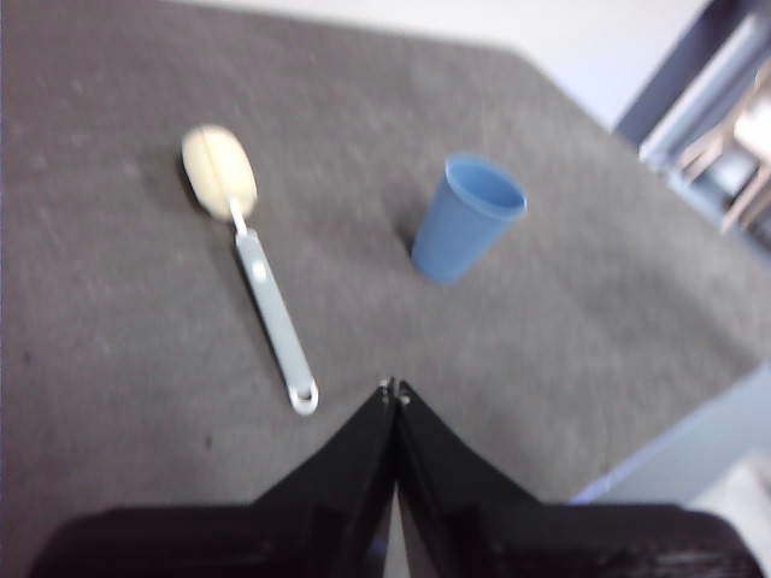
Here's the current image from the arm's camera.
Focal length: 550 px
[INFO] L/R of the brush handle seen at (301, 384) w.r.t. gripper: left
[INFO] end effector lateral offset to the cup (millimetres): right 73
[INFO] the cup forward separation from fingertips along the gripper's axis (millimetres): 362
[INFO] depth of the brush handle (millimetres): 394
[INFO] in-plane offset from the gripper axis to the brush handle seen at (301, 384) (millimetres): left 68; down 131
